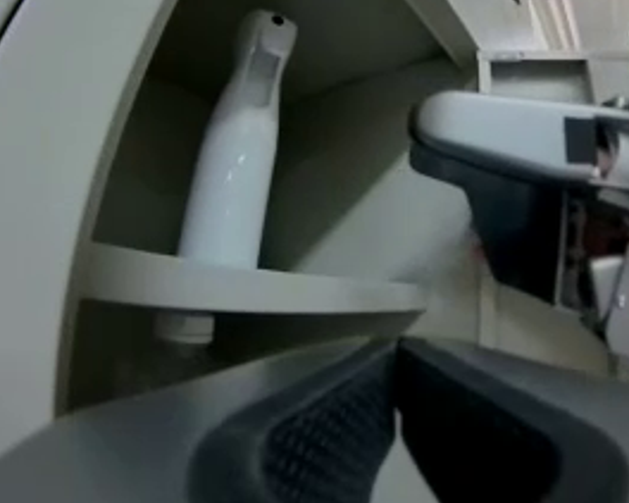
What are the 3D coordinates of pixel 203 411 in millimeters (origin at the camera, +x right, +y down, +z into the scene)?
(-24, 35, 79)

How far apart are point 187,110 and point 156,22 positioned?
0.441 metres

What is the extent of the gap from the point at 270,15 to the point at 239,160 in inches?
4.59

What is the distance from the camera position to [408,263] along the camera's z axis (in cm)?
31.5

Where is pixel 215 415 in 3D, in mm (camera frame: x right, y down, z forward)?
(-21, 35, 76)

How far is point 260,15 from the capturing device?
23.5 centimetres

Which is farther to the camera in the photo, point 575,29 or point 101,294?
point 575,29

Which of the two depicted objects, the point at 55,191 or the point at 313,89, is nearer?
the point at 55,191

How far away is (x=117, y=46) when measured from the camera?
76 millimetres

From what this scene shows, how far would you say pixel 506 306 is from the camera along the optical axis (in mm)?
248

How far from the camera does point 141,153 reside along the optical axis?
45.2 cm

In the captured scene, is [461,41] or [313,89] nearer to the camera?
[461,41]

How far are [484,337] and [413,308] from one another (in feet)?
0.189

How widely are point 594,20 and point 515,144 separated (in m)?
5.053

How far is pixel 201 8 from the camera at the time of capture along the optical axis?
27.4 centimetres

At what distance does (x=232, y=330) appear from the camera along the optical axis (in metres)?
0.483

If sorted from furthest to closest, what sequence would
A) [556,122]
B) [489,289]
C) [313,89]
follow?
[313,89], [489,289], [556,122]

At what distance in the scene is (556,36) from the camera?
11.318 ft

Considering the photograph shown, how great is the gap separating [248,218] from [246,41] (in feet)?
0.433

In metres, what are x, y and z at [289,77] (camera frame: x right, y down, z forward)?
(-0.035, -0.203, 0.395)

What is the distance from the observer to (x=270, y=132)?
24.4cm

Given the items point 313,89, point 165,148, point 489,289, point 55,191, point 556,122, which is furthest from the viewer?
point 165,148

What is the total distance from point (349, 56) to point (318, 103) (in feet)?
0.355
